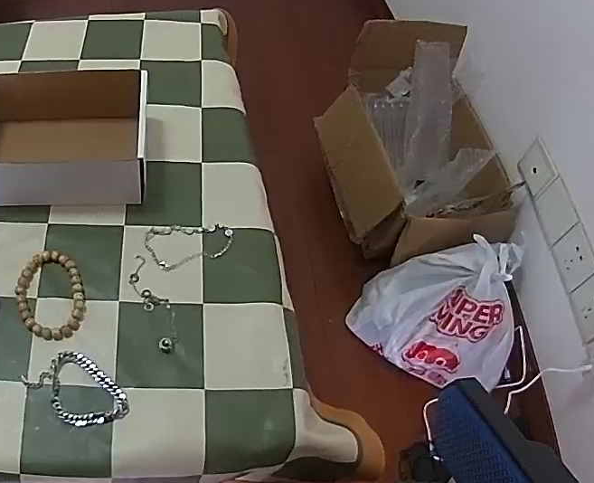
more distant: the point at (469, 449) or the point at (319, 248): The point at (319, 248)
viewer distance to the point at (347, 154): 105 cm
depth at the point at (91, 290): 48 cm
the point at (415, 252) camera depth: 97 cm
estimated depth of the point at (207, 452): 43 cm
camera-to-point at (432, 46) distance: 105 cm
